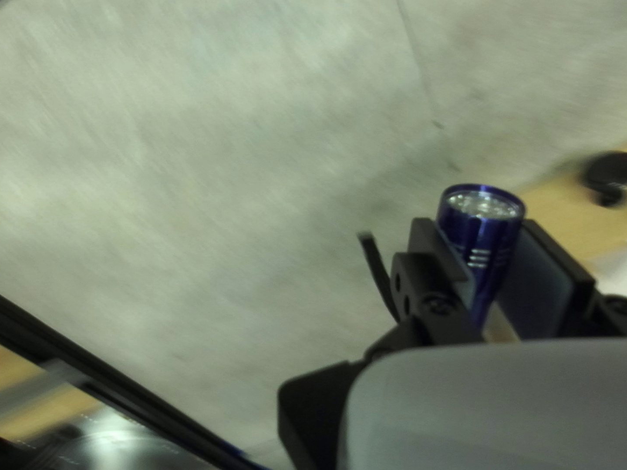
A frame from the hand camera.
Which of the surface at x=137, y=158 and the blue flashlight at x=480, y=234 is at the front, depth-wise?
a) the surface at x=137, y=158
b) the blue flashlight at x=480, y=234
b
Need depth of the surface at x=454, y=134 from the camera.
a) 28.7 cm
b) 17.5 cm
a
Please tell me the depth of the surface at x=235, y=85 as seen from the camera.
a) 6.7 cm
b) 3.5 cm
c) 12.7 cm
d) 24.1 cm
d
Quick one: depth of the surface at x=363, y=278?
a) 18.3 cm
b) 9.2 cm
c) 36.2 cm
c
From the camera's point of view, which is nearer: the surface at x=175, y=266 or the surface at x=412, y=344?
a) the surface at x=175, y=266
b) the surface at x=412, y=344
b
